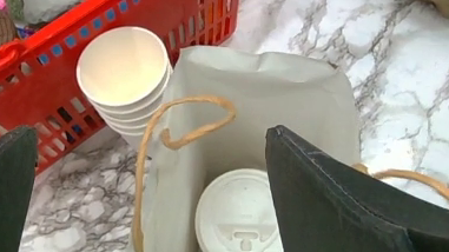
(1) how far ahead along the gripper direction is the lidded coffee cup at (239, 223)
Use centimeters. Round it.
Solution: 7 cm or so.
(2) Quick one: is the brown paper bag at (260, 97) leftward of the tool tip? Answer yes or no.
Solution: No.
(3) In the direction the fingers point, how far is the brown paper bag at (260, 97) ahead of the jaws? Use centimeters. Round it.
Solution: The brown paper bag at (260, 97) is 13 cm ahead.
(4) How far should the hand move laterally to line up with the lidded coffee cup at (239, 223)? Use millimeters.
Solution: Around 65 mm to the right.
